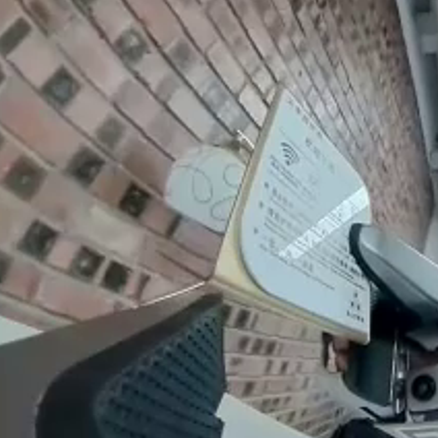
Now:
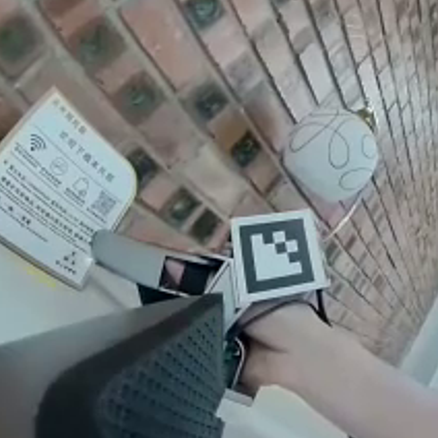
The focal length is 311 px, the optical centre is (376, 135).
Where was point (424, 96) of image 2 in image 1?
[331, 104]
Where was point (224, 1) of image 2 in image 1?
[77, 76]
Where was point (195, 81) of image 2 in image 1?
[69, 152]
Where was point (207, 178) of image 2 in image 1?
[104, 233]
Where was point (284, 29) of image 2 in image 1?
[144, 84]
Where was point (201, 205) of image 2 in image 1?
[105, 258]
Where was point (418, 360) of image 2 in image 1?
hidden
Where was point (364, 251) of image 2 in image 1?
hidden
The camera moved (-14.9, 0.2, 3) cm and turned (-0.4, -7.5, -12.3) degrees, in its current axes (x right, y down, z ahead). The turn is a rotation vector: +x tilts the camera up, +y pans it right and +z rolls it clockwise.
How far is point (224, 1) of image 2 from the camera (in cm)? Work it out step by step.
Match in image 1: (77, 76)
Lens distortion: too large to triangulate
Depth ≈ 34.6 cm
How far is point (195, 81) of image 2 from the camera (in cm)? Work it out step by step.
Match in image 1: (69, 152)
Lens distortion: too large to triangulate
Depth ≈ 34.5 cm
